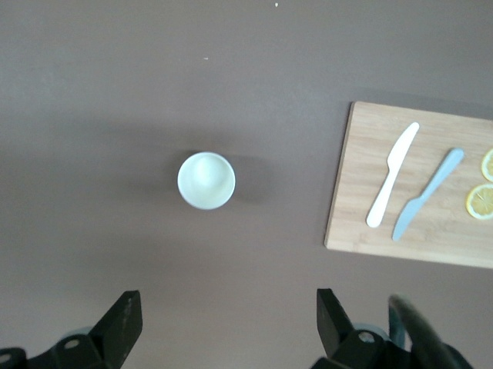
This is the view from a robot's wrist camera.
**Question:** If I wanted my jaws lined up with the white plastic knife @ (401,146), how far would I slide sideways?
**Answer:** Estimate: 24.8 centimeters to the right.

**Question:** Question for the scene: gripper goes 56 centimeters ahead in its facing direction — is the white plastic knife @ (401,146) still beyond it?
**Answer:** nope

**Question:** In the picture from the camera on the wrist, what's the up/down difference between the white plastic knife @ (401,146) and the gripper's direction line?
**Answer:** A correction of 8.6 centimeters up.

